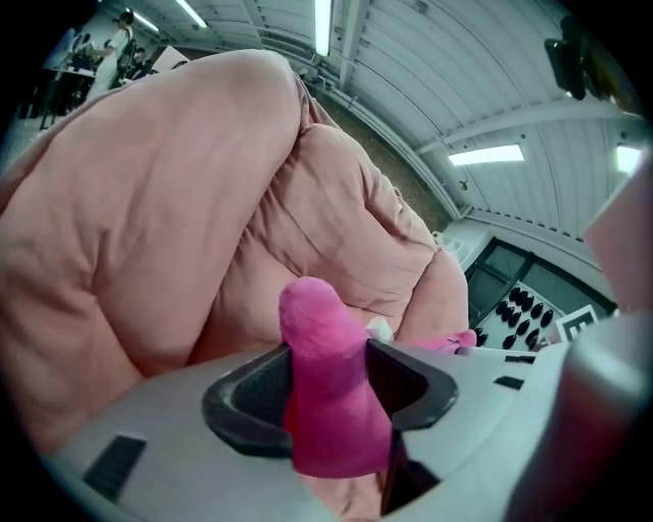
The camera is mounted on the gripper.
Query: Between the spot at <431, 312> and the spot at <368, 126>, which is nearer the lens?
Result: The spot at <431, 312>.
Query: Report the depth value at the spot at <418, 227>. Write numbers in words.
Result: Twenty-six centimetres.
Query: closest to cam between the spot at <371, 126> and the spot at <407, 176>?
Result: The spot at <371, 126>.
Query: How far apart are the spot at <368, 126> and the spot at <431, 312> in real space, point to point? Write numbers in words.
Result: Three hundred sixty-one centimetres.
